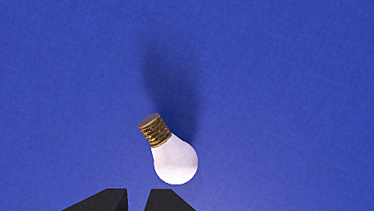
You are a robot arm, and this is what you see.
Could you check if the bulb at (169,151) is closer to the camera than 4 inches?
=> nope
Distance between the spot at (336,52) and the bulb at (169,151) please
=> 4.9 inches
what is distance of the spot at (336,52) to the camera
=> 9.0 inches
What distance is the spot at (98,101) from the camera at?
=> 9.8 inches
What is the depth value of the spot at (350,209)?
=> 10.6 inches
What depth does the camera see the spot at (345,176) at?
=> 10.2 inches
